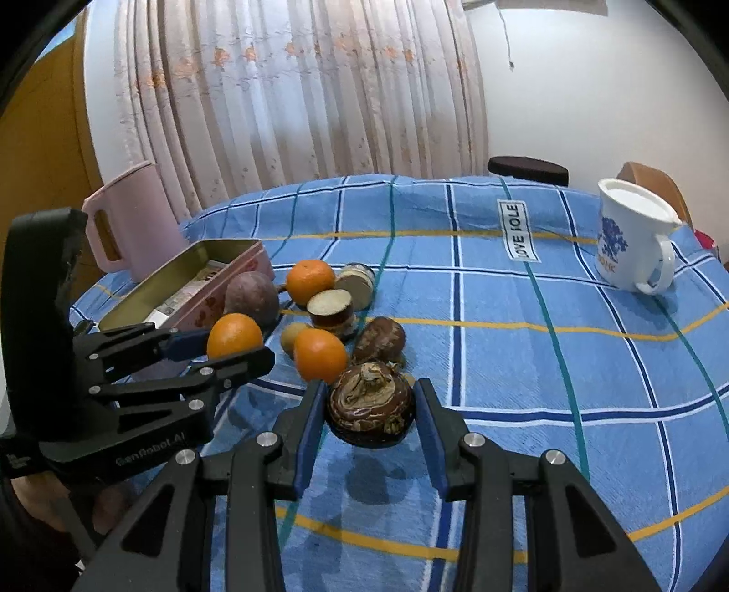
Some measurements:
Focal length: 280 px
Judging by the image, how wide do you think the brown fruit at (x=370, y=401) is? In mm, please. Tell me briefly.
Answer:
Best guess: 35 mm.
Is the brown fruit at (x=370, y=401) farther from the camera than the pink jug at (x=142, y=225), or is it the other way around? Tell me briefly.
Answer:
the pink jug
